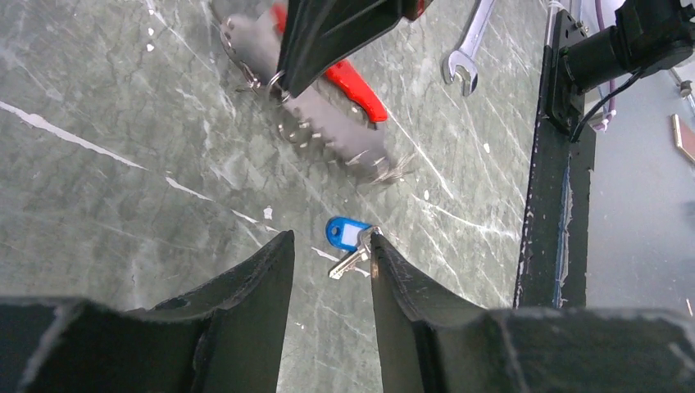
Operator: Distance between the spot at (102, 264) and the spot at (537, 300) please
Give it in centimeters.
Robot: 37.3 centimetres.
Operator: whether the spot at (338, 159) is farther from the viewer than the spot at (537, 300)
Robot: Nope.
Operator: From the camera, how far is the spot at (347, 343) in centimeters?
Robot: 24.2 centimetres.
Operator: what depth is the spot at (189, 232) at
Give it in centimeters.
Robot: 20.3 centimetres.
